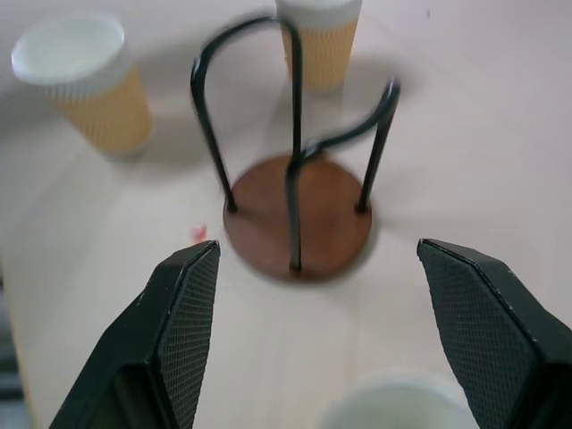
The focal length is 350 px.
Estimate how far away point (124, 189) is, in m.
0.276
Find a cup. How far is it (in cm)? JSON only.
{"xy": [74, 57], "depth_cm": 25.7}
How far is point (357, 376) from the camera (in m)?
0.202
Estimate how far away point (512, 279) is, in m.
0.073
